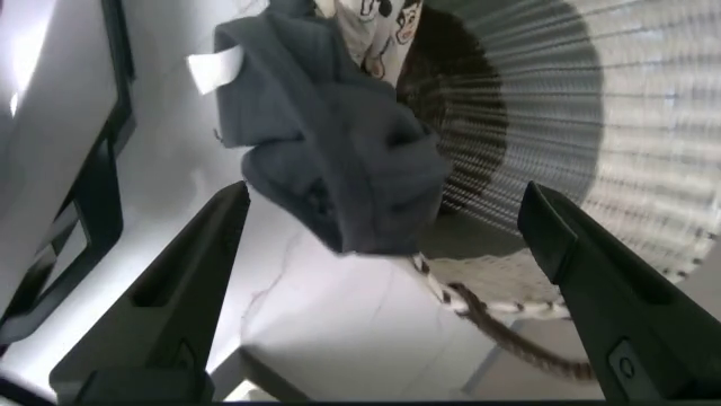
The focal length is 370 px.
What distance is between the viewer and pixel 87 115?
0.311 m

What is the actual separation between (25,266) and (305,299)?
451mm

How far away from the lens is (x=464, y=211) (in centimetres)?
62.8

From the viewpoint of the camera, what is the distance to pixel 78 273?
361 millimetres

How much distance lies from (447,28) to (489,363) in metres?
0.826

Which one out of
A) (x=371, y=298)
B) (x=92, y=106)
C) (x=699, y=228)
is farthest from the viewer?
(x=371, y=298)

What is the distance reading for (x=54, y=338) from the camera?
0.582 meters

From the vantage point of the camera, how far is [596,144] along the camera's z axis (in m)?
0.498

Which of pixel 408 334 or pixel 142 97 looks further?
pixel 408 334

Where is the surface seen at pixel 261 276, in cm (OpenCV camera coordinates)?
(-17.5, 13.5, 66.6)

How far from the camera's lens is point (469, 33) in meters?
0.521

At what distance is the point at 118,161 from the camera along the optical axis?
53.9 cm

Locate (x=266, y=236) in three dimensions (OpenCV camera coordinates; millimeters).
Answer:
(-163, 59, 653)

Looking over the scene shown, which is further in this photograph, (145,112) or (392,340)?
(392,340)

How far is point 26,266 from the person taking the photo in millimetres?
335

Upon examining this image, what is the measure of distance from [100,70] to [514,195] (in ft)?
1.842

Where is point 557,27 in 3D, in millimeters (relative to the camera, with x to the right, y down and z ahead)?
(239, -210, 431)

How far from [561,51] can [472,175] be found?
0.251m

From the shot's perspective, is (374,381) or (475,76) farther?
(374,381)

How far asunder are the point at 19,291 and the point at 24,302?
0.013 m

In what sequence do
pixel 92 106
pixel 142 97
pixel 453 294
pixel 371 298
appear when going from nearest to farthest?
pixel 453 294, pixel 92 106, pixel 142 97, pixel 371 298

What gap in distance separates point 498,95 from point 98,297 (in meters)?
0.729

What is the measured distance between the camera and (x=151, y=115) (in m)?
0.541
